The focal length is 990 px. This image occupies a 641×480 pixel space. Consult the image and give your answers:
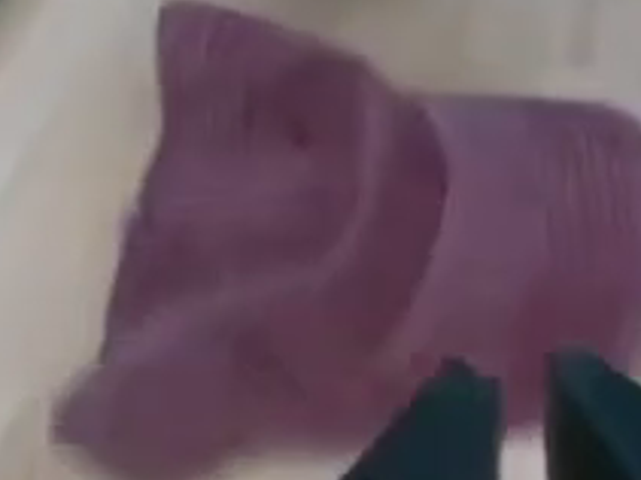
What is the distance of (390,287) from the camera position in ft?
0.97

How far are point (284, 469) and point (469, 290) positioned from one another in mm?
89

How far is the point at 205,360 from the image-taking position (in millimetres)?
302

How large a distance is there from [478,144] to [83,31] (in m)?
0.22

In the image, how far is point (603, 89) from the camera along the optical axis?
0.40 meters

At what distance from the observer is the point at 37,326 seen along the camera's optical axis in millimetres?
370

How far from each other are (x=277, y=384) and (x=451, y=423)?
0.22 meters

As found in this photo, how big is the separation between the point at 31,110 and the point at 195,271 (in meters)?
0.16

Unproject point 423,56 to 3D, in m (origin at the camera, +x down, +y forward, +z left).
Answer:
(-0.079, 0.420, -0.045)

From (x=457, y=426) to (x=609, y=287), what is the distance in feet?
0.76

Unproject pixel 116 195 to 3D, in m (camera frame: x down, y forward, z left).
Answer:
(-0.018, 0.399, 0.079)

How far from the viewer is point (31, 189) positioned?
406 mm

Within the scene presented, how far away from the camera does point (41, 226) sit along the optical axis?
0.40 meters

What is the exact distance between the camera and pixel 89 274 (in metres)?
0.38

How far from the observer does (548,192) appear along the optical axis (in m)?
0.31

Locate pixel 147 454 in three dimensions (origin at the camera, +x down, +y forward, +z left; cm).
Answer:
(6.7, 31.6, 5.3)

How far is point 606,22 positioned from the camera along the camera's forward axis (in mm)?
418
